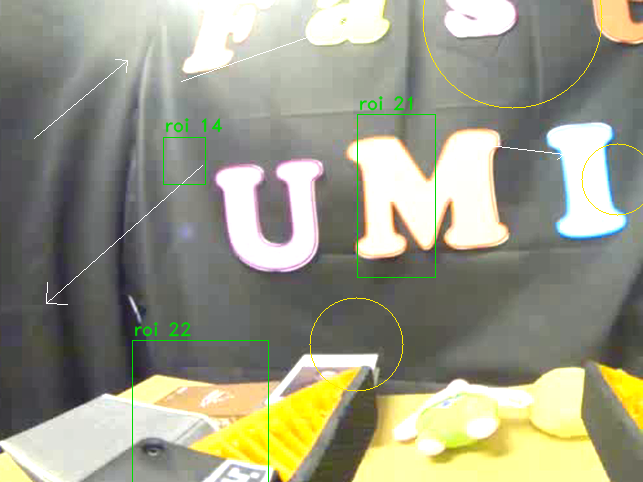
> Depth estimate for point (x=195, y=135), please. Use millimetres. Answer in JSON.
{"result_mm": 1242}
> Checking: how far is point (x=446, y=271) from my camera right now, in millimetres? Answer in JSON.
{"result_mm": 995}
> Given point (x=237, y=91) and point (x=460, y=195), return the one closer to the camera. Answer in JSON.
{"result": "point (x=460, y=195)"}
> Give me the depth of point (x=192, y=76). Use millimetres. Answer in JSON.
{"result_mm": 1261}
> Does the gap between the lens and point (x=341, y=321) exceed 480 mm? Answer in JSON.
{"result": true}
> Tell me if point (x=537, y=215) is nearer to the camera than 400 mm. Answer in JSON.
{"result": false}
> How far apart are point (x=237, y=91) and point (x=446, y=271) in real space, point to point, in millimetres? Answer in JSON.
{"result_mm": 843}
